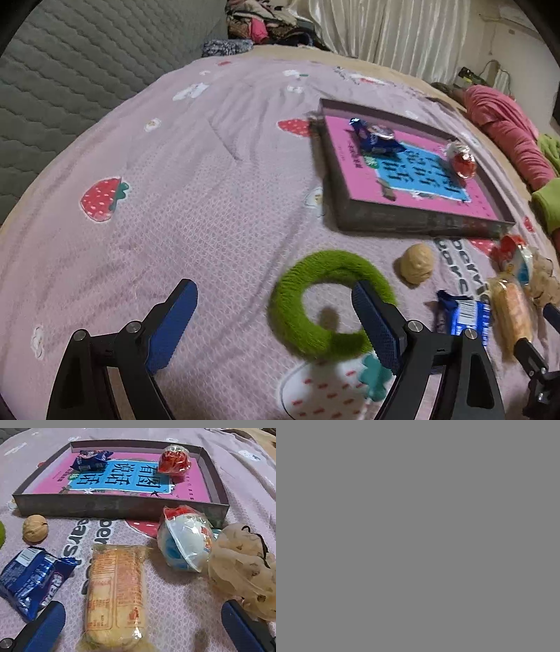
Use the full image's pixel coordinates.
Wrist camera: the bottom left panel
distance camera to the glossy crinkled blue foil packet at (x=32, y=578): 14 cm
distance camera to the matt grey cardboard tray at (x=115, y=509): 23 cm
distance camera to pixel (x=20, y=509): 24 cm
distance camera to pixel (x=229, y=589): 13 cm
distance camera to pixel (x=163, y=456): 28 cm
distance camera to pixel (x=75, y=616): 14 cm
